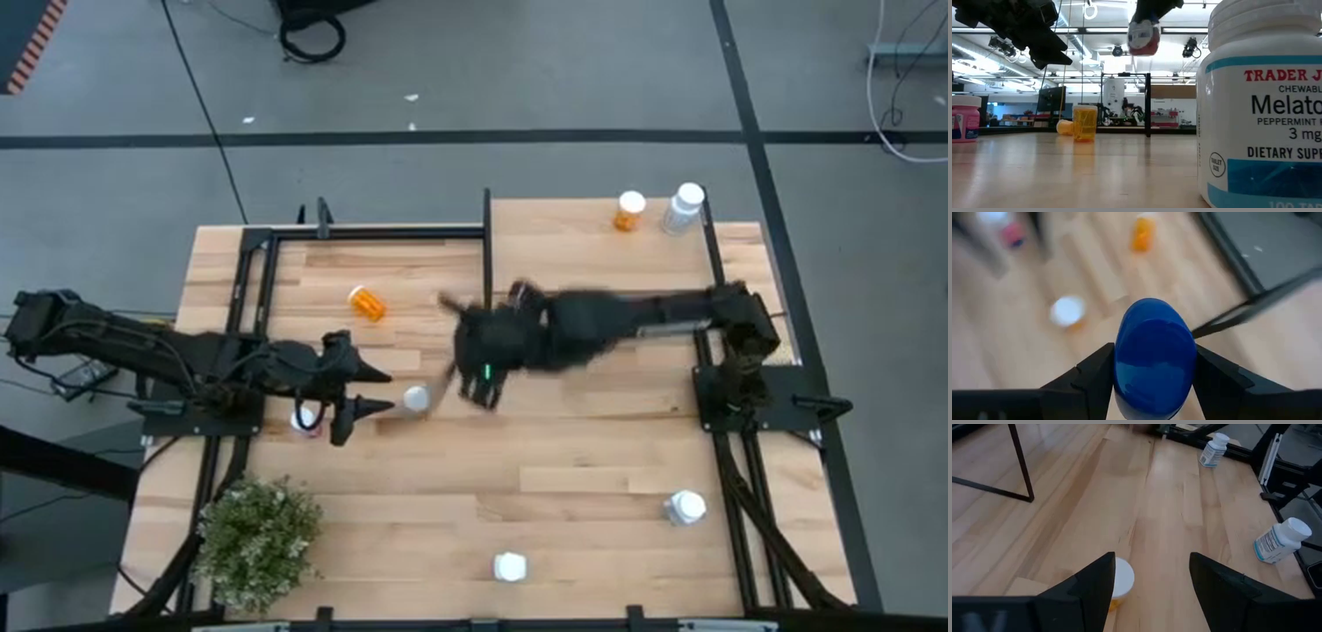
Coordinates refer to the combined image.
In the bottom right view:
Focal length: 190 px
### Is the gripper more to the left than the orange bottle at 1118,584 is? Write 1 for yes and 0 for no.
0

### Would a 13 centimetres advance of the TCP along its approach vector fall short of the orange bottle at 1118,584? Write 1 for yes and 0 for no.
0

